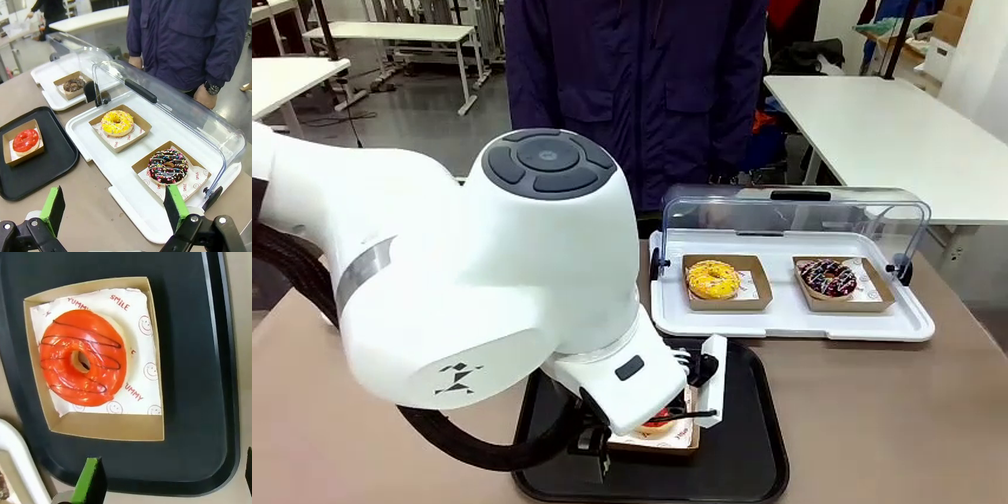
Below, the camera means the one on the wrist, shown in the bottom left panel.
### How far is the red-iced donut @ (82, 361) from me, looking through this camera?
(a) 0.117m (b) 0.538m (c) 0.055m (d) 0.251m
(d) 0.251m

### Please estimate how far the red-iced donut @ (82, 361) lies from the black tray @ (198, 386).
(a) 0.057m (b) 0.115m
(b) 0.115m

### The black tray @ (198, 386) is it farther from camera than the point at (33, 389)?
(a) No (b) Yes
(a) No

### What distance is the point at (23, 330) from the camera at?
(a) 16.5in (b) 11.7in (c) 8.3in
(b) 11.7in

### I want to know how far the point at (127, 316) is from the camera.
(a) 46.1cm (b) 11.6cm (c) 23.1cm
(c) 23.1cm

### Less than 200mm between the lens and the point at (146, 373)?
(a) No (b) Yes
(a) No

